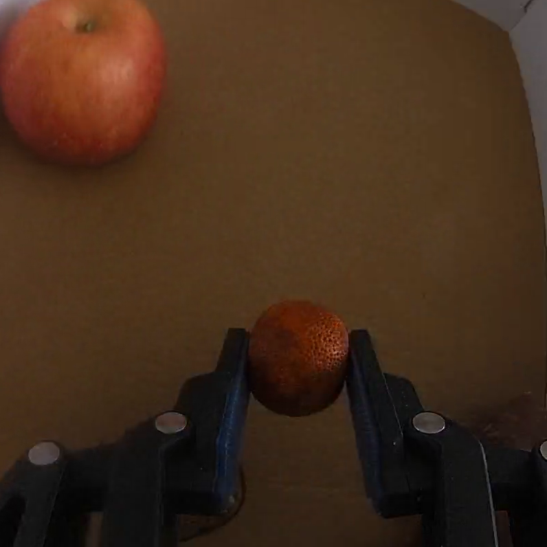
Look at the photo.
Estimate the distance from the camera to the small orange tangerine located at x=299, y=367. Answer in centimetres. No need to be exact. Tell me briefly. 9 cm.
Could you tell me whether the small orange tangerine located at x=299, y=367 would fit into a gap 1 cm wide? Write 1 for yes and 0 for no. 0
What's the camera depth reading for the red apple located at x=82, y=74? Answer in centimetres. No need to be exact. Tell me briefly. Somewhere near 11 cm.
